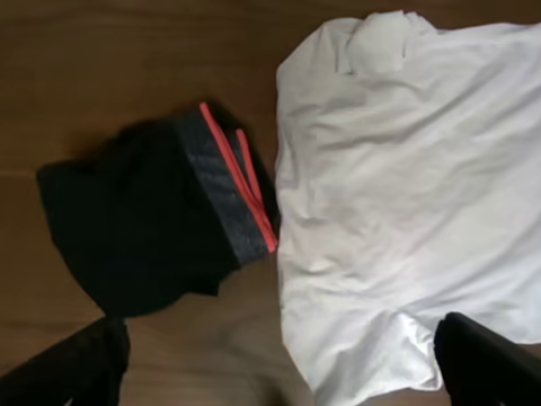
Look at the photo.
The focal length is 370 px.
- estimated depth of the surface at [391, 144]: 46.8 centimeters
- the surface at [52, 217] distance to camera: 38.3 centimeters
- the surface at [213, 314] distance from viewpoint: 45.4 centimeters
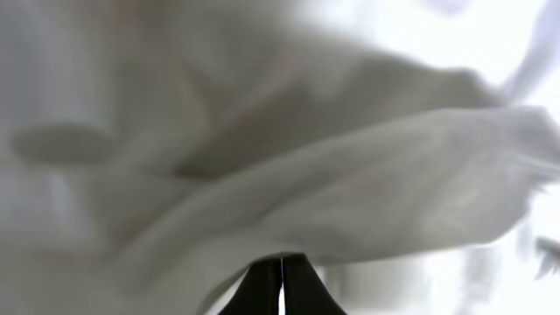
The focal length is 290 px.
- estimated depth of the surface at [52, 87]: 9.9 centimeters
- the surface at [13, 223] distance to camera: 10.4 centimeters
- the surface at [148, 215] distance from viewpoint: 10.8 centimeters
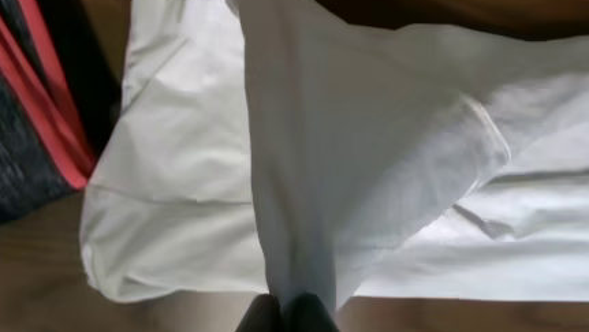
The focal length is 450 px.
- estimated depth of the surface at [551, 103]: 29.0 centimeters
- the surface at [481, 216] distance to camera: 33.4 centimeters
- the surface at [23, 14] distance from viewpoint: 23.7 centimeters
